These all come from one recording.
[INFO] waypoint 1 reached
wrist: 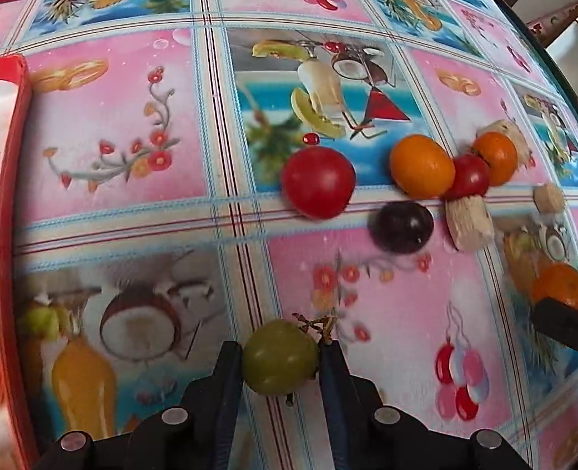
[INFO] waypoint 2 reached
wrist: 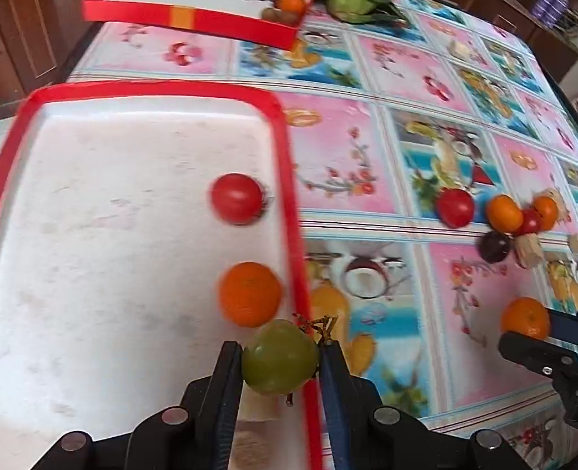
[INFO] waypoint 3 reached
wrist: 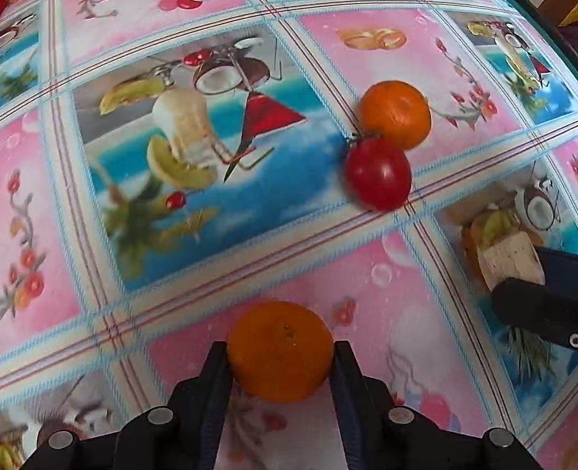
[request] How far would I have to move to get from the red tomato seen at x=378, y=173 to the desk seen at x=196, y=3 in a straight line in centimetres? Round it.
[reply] Approx. 17 centimeters.
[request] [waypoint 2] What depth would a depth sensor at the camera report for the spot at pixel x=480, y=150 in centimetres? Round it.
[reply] Approx. 32 centimeters.
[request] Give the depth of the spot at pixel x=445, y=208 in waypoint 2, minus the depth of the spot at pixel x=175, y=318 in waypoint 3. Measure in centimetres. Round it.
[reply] 12 centimeters.
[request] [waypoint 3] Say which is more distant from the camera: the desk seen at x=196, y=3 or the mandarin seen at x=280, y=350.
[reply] The desk.
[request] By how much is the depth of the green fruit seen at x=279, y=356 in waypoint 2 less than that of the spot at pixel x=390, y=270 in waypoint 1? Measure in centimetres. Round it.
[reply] 6 centimeters.
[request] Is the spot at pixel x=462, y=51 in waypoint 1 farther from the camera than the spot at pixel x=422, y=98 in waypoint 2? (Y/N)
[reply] N.
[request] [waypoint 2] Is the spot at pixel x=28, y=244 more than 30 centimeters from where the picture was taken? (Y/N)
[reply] N.
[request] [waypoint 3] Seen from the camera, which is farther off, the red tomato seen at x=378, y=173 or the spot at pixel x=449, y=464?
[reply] The red tomato seen at x=378, y=173.
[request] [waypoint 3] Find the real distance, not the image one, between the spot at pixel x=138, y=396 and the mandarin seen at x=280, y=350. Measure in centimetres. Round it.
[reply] Approx. 7 centimeters.
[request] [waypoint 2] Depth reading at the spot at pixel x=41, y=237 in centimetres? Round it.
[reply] Approx. 18 centimeters.
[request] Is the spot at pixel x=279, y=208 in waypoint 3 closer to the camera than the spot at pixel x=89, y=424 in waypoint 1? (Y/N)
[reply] N.
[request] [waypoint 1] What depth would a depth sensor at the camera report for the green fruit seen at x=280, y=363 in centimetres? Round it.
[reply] Approx. 10 centimeters.
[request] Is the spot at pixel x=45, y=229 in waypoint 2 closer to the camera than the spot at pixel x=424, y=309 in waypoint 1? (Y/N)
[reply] N.
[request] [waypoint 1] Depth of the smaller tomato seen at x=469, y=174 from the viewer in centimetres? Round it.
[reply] Approx. 17 centimeters.
